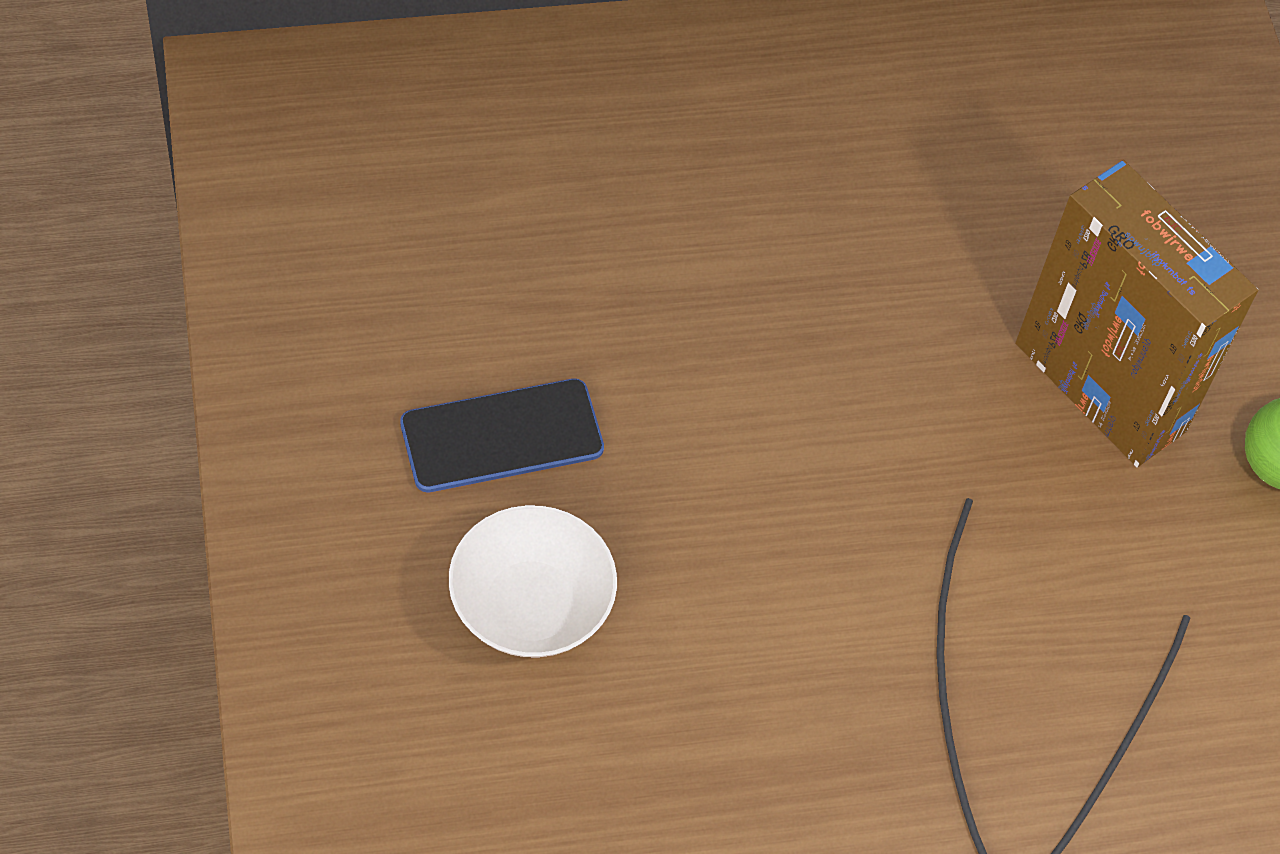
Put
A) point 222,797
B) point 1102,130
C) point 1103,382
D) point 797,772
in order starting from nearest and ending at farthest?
point 797,772 < point 1103,382 < point 1102,130 < point 222,797

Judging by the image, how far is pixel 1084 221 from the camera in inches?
79.54

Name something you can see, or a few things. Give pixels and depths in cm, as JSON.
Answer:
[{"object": "bowl", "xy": [532, 581], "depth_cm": 205.7}, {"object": "box", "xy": [1133, 312], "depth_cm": 203.2}]

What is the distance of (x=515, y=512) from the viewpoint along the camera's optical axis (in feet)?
6.714

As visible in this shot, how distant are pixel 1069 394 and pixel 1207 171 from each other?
0.932 ft

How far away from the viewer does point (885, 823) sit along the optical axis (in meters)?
1.979

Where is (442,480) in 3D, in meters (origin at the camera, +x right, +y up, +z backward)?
(-0.160, -0.043, -2.092)

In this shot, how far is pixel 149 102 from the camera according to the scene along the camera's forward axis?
3.239 m

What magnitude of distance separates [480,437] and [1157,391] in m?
0.549

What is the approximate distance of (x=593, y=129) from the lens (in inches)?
90.16

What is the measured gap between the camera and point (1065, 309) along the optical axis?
2112 millimetres

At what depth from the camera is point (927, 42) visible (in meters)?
2.366

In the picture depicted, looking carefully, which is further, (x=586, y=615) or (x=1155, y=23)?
(x=1155, y=23)

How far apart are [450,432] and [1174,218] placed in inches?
23.84

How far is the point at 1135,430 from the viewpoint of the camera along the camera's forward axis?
6.967 feet

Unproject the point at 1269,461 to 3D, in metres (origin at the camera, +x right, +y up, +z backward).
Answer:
(0.515, -0.028, -2.108)

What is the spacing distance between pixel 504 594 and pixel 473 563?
36 millimetres

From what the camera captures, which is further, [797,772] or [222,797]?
[222,797]
